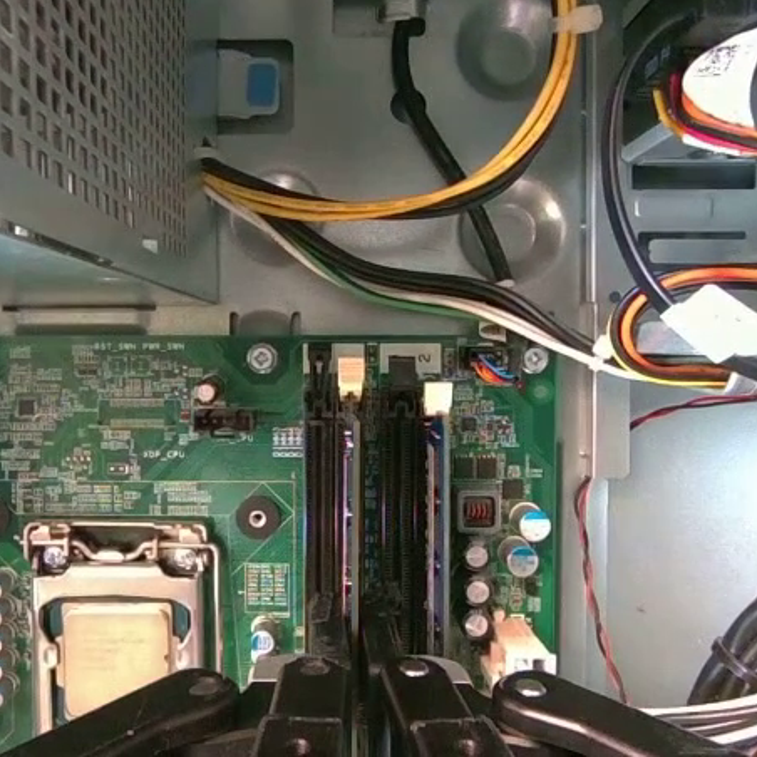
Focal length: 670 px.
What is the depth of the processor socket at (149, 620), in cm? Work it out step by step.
Actual size ≈ 4.9 cm
Opposite edges: (34, 628), (218, 616)
Size in the image = sqrt((218 - 34)^2 + (628 - 616)^2) = 184 px
Depth = focal length * actual size / size in the image = 670 * 4.9 / 184 = 17.8 cm
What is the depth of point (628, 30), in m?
0.173
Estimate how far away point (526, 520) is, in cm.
17.0
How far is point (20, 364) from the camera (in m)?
0.182
